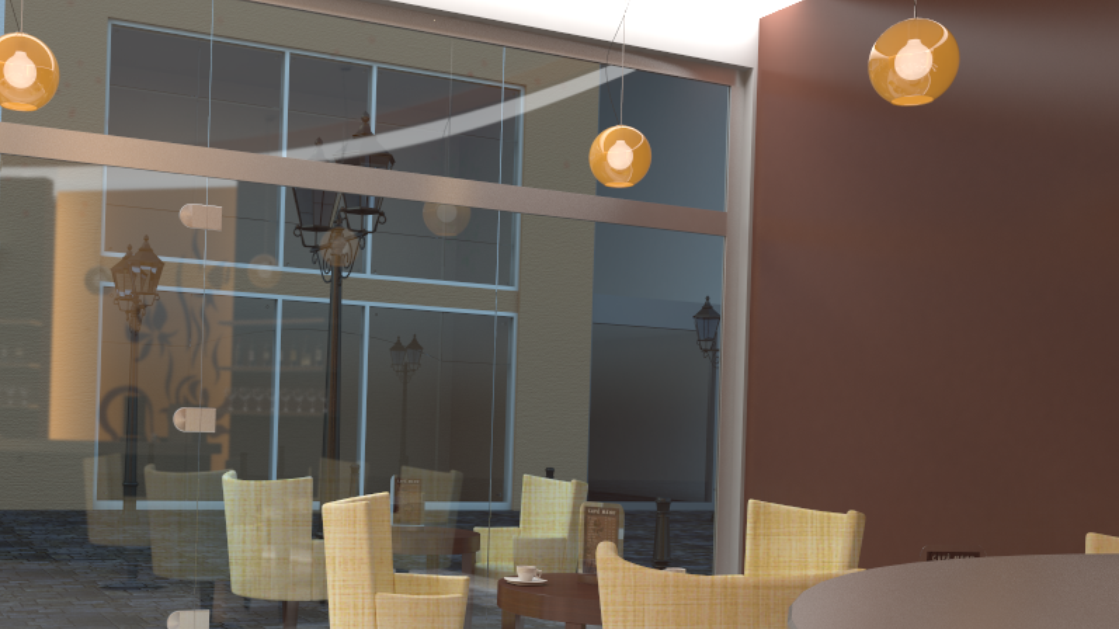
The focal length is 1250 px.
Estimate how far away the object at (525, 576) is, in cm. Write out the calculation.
Edges: (503, 577), (545, 580)
True size ≈ 17.3 cm
Size in the image = √((545 − 503)² + (580 − 577)²) = 42 px
Distance from the camera = focal length × true size / size in the image = 1250 × 17.3 / 42 = 514.9 cm
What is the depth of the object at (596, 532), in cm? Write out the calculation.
Edges: (593, 502), (593, 575)
True size ≈ 29.9 cm
Size in the image = 575 − 502 = 73 px
Distance from the camera = focal length × true size / size in the image = 1250 × 29.9 / 73 = 512.0 cm
